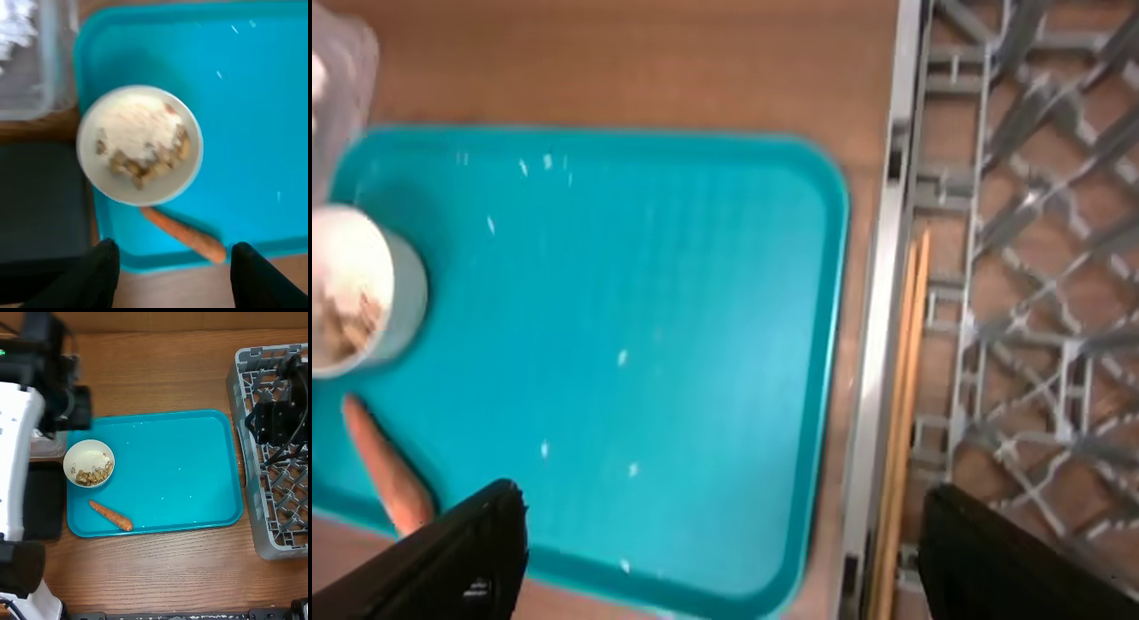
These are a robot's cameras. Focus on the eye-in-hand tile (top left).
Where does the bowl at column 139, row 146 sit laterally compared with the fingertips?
left 3.8 cm
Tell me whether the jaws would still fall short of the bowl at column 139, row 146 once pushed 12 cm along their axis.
yep
